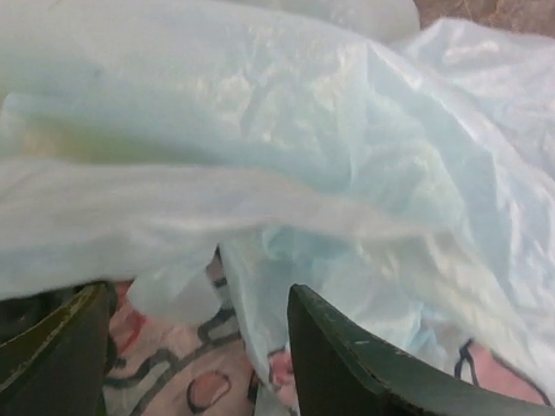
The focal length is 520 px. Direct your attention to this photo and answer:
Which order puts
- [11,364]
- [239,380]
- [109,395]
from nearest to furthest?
[11,364], [109,395], [239,380]

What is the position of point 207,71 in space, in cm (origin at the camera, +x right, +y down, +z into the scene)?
(-1.6, -3.1, 11.9)

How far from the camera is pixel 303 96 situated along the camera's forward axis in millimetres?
120

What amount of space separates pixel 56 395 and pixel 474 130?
0.102 metres

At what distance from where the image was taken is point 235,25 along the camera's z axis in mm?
120

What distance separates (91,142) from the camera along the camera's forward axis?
12.7 cm

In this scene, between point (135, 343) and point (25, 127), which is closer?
point (25, 127)

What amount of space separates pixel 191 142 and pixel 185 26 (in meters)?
0.026

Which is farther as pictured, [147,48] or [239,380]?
[239,380]

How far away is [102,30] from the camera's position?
117 millimetres

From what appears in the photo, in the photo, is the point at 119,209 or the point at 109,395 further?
the point at 109,395

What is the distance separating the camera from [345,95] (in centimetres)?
12.1

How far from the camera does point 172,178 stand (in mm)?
118

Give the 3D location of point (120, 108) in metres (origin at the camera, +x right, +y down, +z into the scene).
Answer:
(-0.037, -0.023, 0.119)

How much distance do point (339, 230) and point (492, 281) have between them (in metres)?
0.039

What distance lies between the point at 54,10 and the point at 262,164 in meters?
0.060

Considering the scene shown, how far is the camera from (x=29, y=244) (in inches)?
4.27

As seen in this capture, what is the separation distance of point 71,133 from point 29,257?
0.034m

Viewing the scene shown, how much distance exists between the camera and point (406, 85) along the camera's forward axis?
0.120m

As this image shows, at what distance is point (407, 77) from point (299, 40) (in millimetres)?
25

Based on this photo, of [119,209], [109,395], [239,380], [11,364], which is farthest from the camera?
[239,380]

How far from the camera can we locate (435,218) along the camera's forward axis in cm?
12.5

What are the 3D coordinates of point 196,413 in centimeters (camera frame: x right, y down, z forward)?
(-3.6, 9.1, 22.1)
